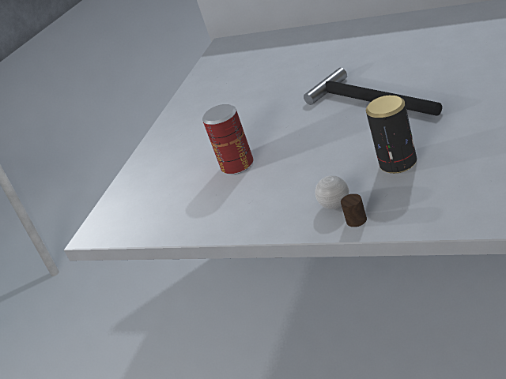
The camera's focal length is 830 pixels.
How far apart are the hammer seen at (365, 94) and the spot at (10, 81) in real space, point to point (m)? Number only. 2.80
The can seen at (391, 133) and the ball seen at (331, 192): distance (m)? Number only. 0.14
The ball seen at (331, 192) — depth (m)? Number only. 1.35
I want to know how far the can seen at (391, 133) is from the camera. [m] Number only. 1.37
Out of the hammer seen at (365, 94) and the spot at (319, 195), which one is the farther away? hammer seen at (365, 94)
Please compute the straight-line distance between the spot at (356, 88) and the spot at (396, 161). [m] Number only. 0.30
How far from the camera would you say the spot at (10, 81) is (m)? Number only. 4.04
